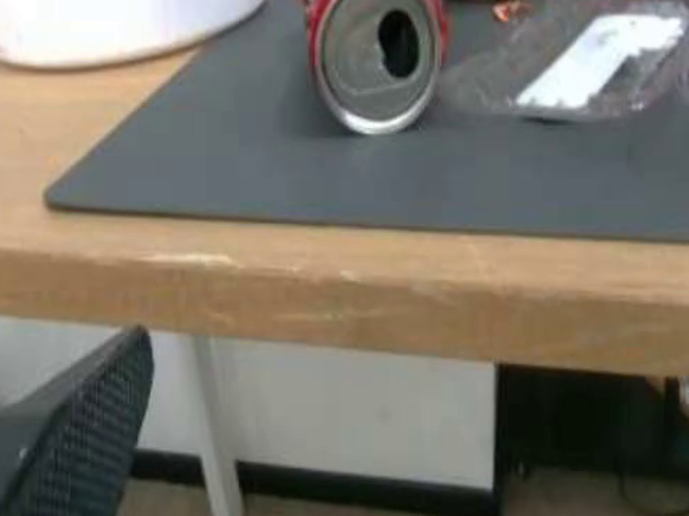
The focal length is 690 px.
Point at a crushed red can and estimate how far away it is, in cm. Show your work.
Pixel: (376, 16)
Endpoints: (309, 29), (445, 8)
Apparent span = sqrt((445 - 309)**2 + (29 - 8)**2) = 138 px
Real span ~ 5.7 cm
Distance from the camera = focal length * real span / apparent span = 690 * 5.7 / 138 = 28.5 cm
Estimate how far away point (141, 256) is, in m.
0.243
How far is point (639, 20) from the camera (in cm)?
37.2
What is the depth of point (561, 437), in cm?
119.2
